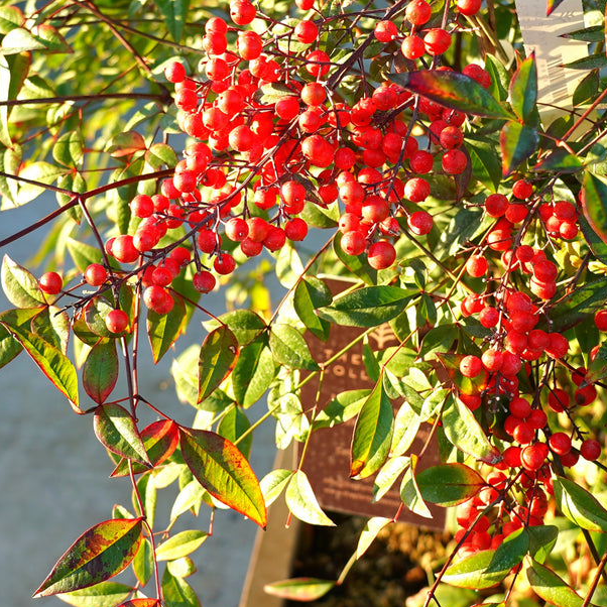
What is the distance between the camera and the plant tag at (553, 44)?
72.7 cm
If I drew a straight line from the point at (81, 331) to the red-tinged leaf at (452, 92), how long would it be?
21.9 cm
Can you tell if the red-tinged leaf at (452, 92) is more than 41 cm away from the camera?
Yes
Less than 40 cm from the camera: is that where the point at (430, 372) is?
No
